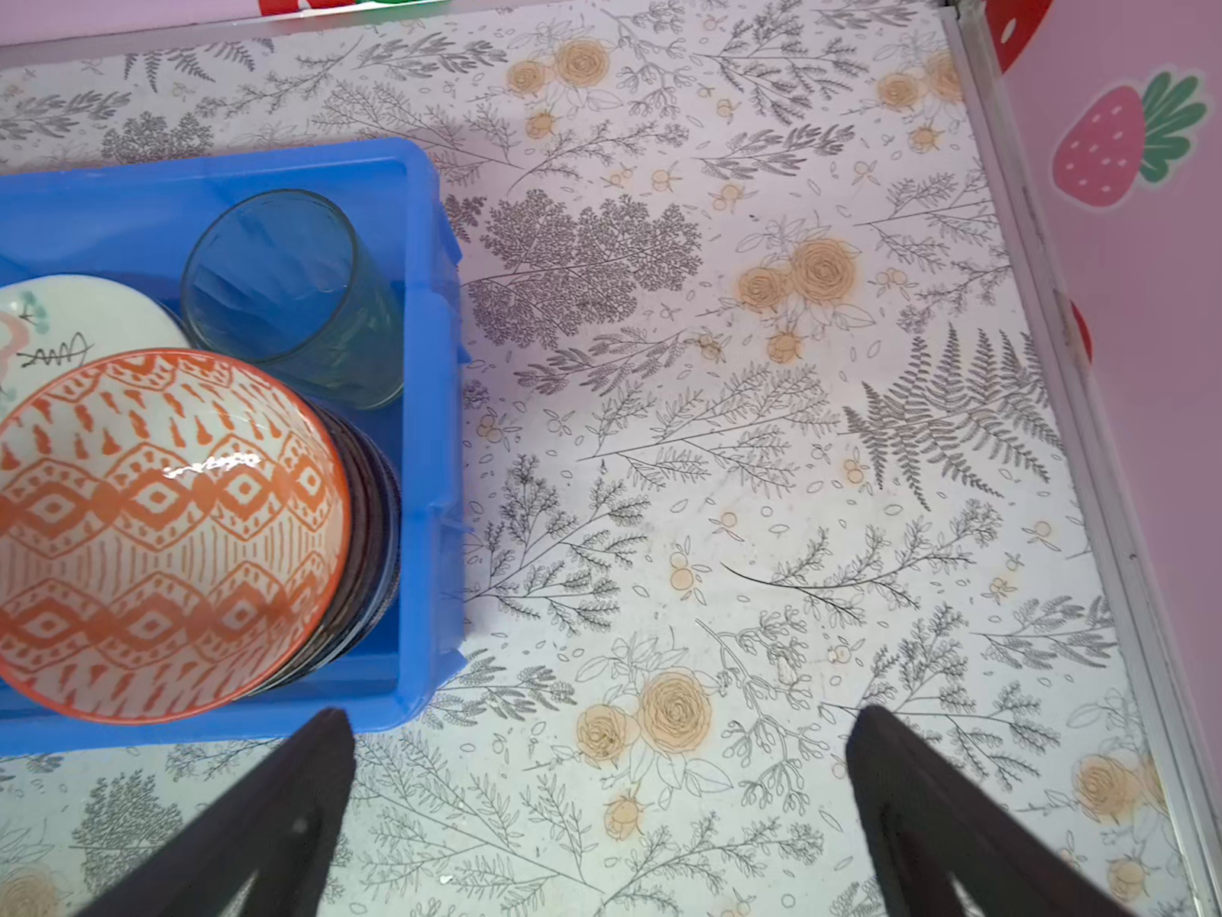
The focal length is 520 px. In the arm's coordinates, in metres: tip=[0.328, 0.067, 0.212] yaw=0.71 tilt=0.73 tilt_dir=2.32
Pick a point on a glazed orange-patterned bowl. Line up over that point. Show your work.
Glazed orange-patterned bowl: pixel (148, 545)
Where the gripper would land: (608, 644)
Error right in the image ≈ -0.186 m
Error up in the image ≈ 0.043 m
Image right, in the arm's axes = (cos(yaw), sin(yaw)) = (cos(0.71), sin(0.71)) = (0.758, 0.652)
Image up, in the arm's axes = (-sin(yaw), cos(yaw)) = (-0.652, 0.758)
Move = error right × image right + error up × image up = -0.186 × (0.758, 0.652) + 0.043 × (-0.652, 0.758) = (-0.169, -0.089) m
New position = tip + move = (0.328, 0.067) + (-0.169, -0.089) = (0.159, -0.022) m
Length of the move = √((-0.169)² + (-0.089)²) = 0.191 m
Lined up before the move (within 0.02 m)? 0.191 ≥ 0.02, so no
